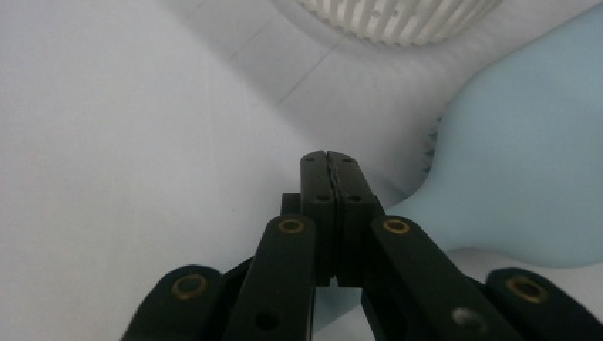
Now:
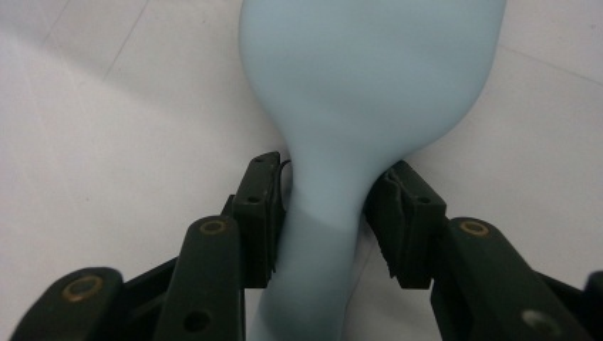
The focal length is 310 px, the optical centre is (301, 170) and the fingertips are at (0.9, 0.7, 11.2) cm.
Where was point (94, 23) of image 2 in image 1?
[278, 56]
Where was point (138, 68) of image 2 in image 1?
[307, 108]
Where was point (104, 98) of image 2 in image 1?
[270, 125]
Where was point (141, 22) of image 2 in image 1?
[319, 68]
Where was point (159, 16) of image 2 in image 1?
[336, 68]
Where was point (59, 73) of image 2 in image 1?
[236, 90]
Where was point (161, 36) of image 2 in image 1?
[333, 86]
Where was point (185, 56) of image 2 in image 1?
[350, 110]
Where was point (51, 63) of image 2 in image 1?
[232, 79]
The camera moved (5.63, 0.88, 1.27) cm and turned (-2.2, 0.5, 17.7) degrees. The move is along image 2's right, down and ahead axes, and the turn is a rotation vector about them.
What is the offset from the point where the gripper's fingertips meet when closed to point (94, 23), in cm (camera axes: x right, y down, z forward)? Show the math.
Match in image 1: (278, 56)
Lens distortion: small
Corrected for the turn = (278, 56) rotated by (2.2, -0.5, -17.7) degrees = (239, 55)
Shift in x = 239 - 94 = 145 px
Pixels from centre = 239 - 301 = -62 px
Depth = (focal length × move right - pixels from centre × move ahead) / shift = (310 × 5.63 - (-62) × 1.27) / 145 = (1745.3 - (-78.74)) / 145 = 1824.04 / 145 = 12.6 cm
Right of the camera = (x - centre x) × depth / focal length = (94 - 301) × 12.6 / 310 = -8.4 cm
Down from the camera = (y - centre y) × depth / focal length = (23 - 170) × 12.6 / 310 = -6.0 cm
Offset = (right, down, depth) - fingertips = (-8.4, -6.0, 12.6) - (0.9, 0.7, 11.2) = (-9.3, -6.7, 1.4) cm
Would closing now pinch that exact spot? no
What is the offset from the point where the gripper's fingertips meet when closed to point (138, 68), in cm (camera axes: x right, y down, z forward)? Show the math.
Match in image 1: (307, 108)
Lens distortion: small
Corrected for the turn = (307, 108) rotated by (2.2, -0.5, -17.7) degrees = (283, 97)
Shift in x = 283 - 138 = 145 px
Pixels from centre = 283 - 301 = -18 px
Depth = (focal length × move right - pixels from centre × move ahead) / shift = (310 × 5.63 - (-18) × 1.27) / 145 = (1745.3 - (-22.86)) / 145 = 1768.16 / 145 = 12.2 cm
Right of the camera = (x - centre x) × depth / focal length = (138 - 301) × 12.2 / 310 = -6.4 cm
Down from the camera = (y - centre y) × depth / focal length = (68 - 170) × 12.2 / 310 = -4.0 cm
Offset = (right, down, depth) - fingertips = (-6.4, -4.0, 12.2) - (0.9, 0.7, 11.2) = (-7.3, -4.7, 1.0) cm
Would closing now pinch that exact spot? no
